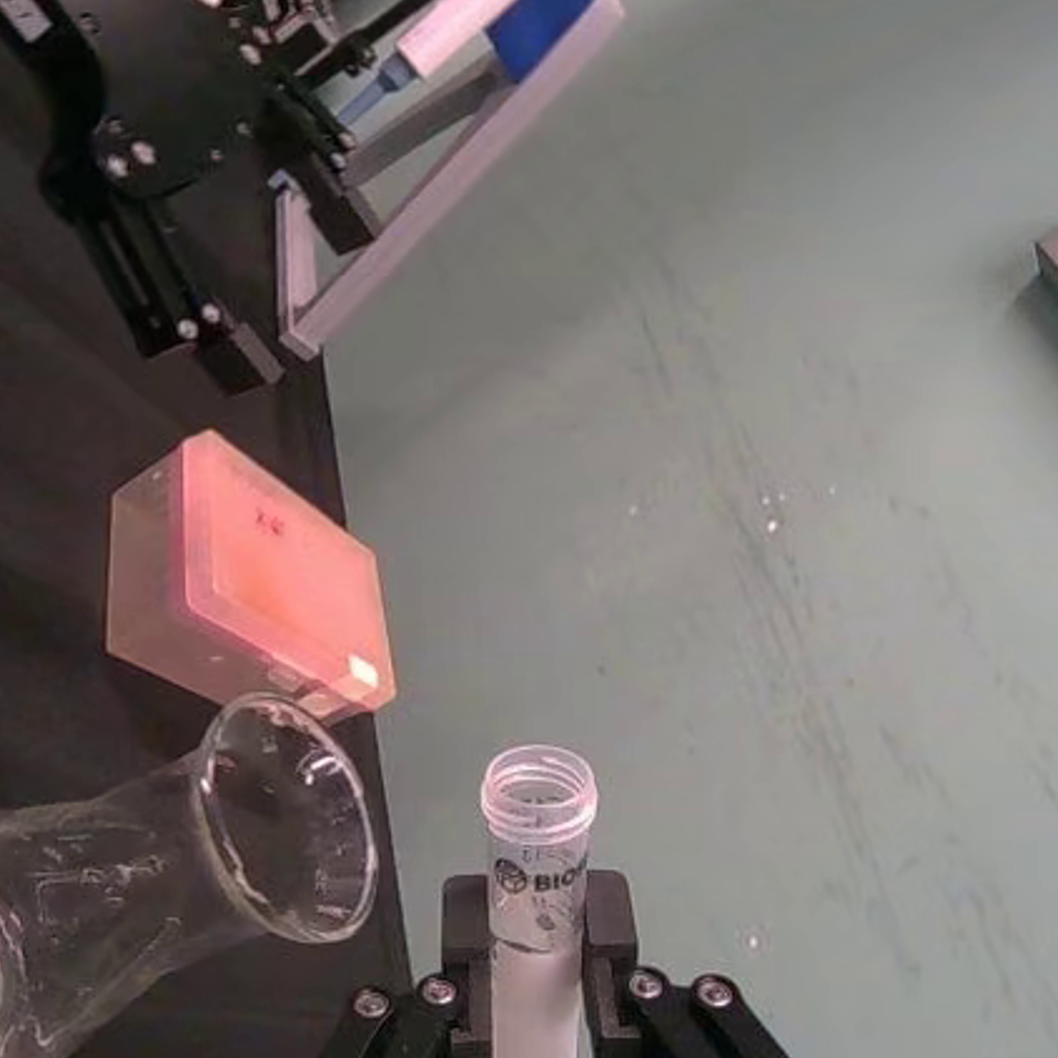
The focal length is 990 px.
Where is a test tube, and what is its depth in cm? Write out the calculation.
Pixel: (535, 883)
Endpoints: (490, 925), (582, 925)
Apparent span = 582 - 490 = 92 px
Physical span ≈ 1.4 cm
Depth = focal length · physical span / apparent span = 990 · 1.4 / 92 = 15.1 cm
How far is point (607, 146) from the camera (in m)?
1.112
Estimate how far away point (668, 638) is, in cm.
83.3
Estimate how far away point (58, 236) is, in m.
0.454
